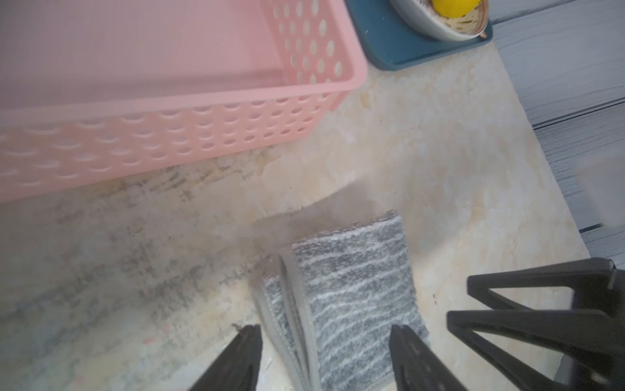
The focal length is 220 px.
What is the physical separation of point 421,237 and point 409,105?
0.155 m

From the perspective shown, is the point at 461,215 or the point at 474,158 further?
the point at 474,158

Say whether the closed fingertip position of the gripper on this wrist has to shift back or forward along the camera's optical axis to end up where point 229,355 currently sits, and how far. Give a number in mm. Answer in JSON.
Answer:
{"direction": "back", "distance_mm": 24}

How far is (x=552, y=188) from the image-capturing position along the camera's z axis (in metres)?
0.395

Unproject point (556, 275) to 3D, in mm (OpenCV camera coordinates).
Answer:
(151, 43, 137)

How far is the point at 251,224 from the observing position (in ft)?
0.569

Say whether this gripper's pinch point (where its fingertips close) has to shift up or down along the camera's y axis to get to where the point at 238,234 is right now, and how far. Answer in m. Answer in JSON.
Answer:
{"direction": "up", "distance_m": 0.027}

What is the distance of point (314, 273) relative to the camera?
15.2 centimetres

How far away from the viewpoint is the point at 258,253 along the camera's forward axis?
0.172 meters

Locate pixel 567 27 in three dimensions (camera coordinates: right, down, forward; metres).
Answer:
(0.419, -0.275, 0.365)

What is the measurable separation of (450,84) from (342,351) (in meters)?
0.358

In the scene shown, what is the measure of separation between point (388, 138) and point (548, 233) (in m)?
0.339

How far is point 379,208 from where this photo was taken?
22.9 centimetres

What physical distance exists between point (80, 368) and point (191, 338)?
55 millimetres

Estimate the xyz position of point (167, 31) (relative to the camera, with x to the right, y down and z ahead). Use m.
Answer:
(-0.118, -0.127, 0.173)

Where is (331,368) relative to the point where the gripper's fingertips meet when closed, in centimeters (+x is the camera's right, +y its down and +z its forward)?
(1.0, 5.9, 6.0)

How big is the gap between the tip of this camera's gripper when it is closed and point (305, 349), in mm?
71

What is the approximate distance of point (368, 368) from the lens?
169 mm

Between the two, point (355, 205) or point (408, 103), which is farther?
point (408, 103)

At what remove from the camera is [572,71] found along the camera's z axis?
382 mm

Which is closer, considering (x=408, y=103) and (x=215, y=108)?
(x=215, y=108)

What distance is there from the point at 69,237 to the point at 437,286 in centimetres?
31.0

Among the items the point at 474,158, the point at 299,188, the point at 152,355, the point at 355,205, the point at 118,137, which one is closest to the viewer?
the point at 118,137

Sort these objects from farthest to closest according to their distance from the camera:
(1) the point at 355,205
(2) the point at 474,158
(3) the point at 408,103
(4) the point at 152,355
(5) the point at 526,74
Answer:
(5) the point at 526,74
(2) the point at 474,158
(3) the point at 408,103
(1) the point at 355,205
(4) the point at 152,355

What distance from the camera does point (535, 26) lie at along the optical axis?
1.272 ft

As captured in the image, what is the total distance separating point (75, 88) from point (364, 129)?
0.761ft

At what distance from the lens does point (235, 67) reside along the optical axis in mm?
191
